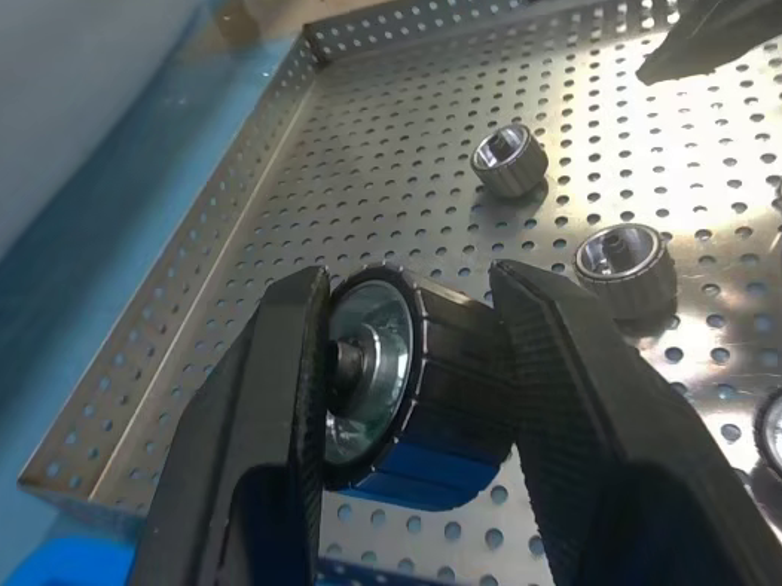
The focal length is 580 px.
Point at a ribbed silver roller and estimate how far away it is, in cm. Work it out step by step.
Pixel: (622, 262)
Opposite edges: (608, 228), (646, 318)
Apparent size = sqrt((646 - 608)^2 + (318 - 228)^2) = 98 px
Actual size ≈ 3.7 cm
Distance = focal length * actual size / apparent size = 580 * 3.7 / 98 = 21.9 cm
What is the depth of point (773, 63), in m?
0.292
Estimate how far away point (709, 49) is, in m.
0.160
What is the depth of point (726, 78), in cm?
29.8
